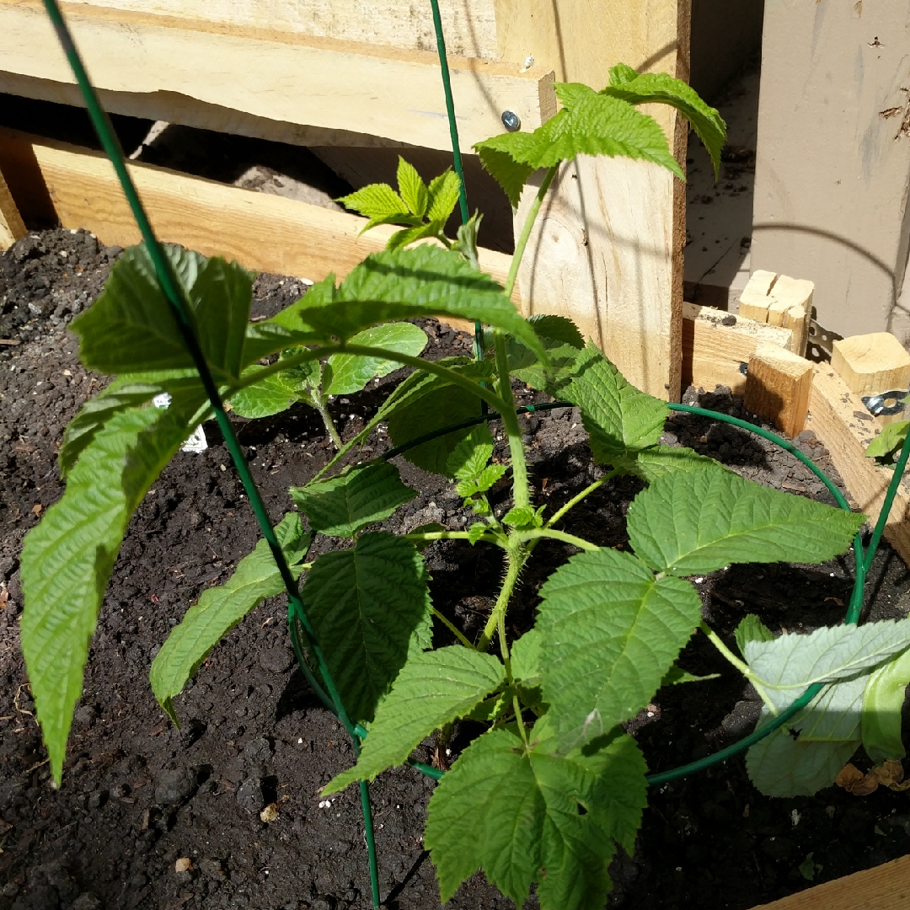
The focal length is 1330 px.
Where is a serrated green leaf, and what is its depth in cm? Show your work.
Position in the image: (83, 558)
Endpoints: (51, 771), (136, 410)
Size in the image = √((136 − 51)² + (771 − 410)²) = 371 px
Real size ≈ 13.2 cm
Depth = focal length × real size ÷ size in the image = 1330 × 13.2 ÷ 371 = 47.3 cm
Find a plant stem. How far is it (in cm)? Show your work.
Position in the image: (512, 425)
Endpoints: (498, 329), (523, 504)
Size in the image = √((523 − 498)² + (504 − 329)²) = 177 px
Real size ≈ 8.1 cm
Depth = focal length × real size ÷ size in the image = 1330 × 8.1 ÷ 177 = 60.9 cm
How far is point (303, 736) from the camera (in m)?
0.78
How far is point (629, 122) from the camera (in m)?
0.57
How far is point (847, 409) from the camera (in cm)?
86.7
